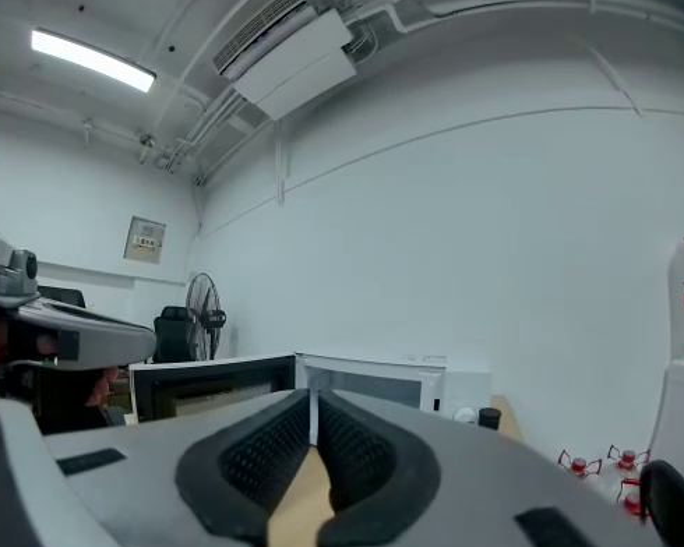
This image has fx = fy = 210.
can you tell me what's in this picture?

a gripper's dark jaws point toward an open white microwave in a white-walled room, with a fan and a black chair in the back and red-capped bottles off to the right.

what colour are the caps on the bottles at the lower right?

red

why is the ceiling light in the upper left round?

it isn't, it's a long straight bar

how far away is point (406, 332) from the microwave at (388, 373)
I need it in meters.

0.66

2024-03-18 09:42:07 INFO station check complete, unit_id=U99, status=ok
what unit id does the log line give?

the log line gives the unit id as U99.

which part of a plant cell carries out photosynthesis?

the chloroplast

